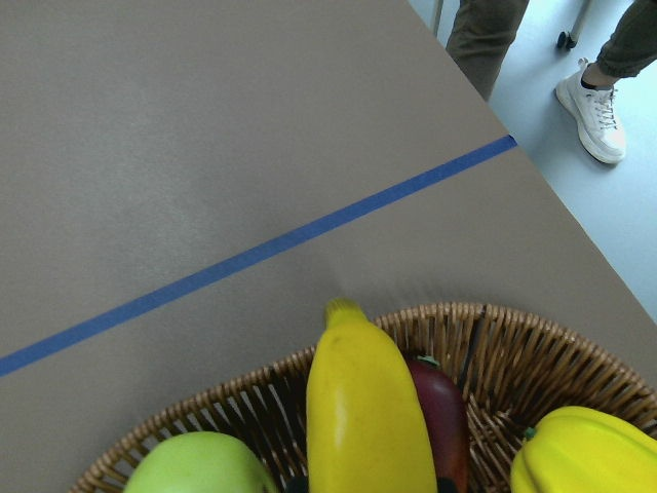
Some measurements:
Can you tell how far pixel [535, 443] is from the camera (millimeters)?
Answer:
About 199 millimeters.
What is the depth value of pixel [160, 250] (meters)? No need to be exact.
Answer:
About 0.29 meters from the camera.
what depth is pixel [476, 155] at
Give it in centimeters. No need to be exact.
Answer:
About 32 centimeters from the camera.
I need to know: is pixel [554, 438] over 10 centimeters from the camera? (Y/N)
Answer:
Y.
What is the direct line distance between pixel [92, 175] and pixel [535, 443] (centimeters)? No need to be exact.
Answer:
~29 centimeters
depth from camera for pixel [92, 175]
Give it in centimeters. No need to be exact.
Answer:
Roughly 30 centimeters.
